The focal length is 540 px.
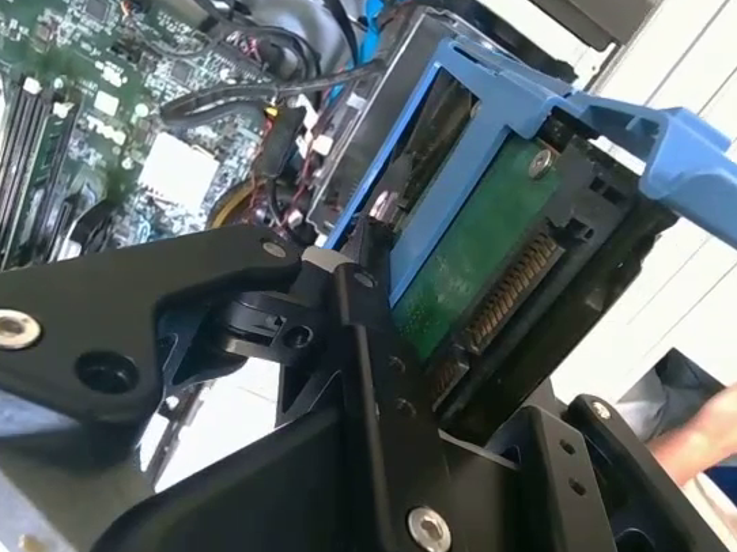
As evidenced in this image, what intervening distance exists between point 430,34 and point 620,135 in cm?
15.2

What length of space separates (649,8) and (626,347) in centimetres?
34.6

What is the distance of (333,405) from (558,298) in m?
0.045

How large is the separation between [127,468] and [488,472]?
0.057 m

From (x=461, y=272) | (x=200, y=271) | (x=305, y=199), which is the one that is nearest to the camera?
(x=200, y=271)

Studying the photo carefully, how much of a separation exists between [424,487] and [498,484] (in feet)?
0.084

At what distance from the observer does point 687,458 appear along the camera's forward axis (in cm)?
65.7

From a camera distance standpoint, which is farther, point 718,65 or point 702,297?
point 702,297

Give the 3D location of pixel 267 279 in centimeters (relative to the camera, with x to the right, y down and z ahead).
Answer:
(-1.9, 0.1, 10.5)

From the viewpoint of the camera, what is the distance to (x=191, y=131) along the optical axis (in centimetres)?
38.2

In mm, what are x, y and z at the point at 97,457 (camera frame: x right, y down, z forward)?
(-33, 22, 66)

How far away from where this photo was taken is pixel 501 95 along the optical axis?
13.2 cm

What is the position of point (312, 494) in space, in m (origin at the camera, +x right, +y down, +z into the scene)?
(-0.007, 0.029, 0.070)

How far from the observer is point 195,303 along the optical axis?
0.092 meters

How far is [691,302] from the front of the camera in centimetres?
45.7

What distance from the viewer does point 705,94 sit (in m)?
0.373

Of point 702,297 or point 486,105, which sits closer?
point 486,105

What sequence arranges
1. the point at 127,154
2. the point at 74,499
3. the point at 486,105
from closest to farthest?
the point at 74,499 → the point at 486,105 → the point at 127,154

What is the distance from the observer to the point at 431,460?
0.248 ft

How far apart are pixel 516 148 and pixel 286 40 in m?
0.276

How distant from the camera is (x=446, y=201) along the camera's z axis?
0.131 m

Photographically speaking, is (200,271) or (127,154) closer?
(200,271)

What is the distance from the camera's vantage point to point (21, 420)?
6.2 centimetres
